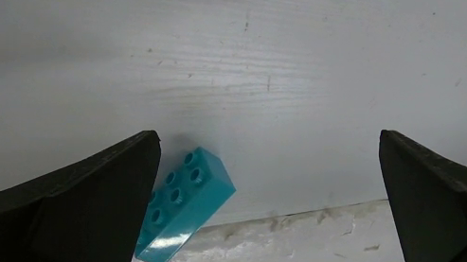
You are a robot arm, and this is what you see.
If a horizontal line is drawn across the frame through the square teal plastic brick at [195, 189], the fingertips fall above it.
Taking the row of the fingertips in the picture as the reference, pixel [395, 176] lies below it.
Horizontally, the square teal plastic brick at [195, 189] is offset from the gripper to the left.
